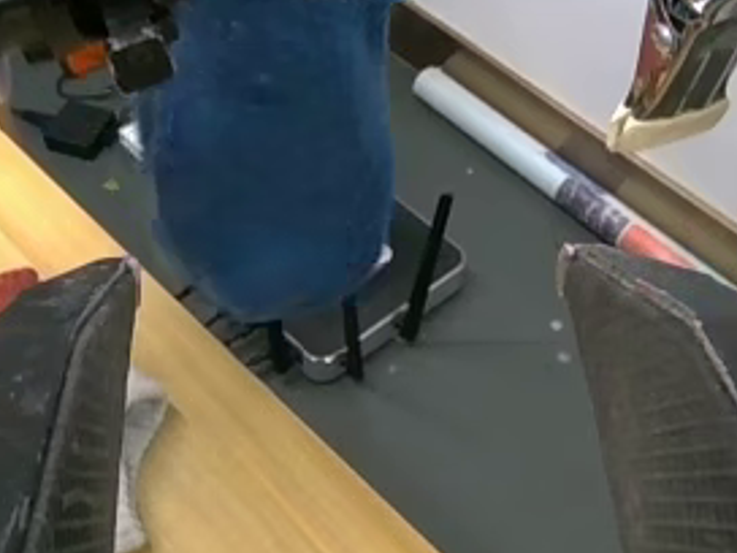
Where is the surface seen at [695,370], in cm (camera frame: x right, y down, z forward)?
(2.3, 0.6, 7.9)

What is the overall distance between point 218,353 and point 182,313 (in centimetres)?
2.6

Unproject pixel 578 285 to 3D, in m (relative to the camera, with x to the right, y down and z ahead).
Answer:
(0.020, 0.001, 0.105)

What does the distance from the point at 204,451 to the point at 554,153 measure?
3.236ft

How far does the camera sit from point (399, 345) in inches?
45.52

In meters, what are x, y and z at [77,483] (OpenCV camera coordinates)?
(-0.020, 0.014, 0.073)

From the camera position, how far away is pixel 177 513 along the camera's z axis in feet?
1.190

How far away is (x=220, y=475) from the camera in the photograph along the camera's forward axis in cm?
37.2

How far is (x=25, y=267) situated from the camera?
1.363ft

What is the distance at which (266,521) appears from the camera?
1.187 ft

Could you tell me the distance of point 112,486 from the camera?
0.087 meters

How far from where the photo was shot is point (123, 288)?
0.093 m

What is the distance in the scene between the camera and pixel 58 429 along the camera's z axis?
0.229ft

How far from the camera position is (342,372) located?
3.657 ft
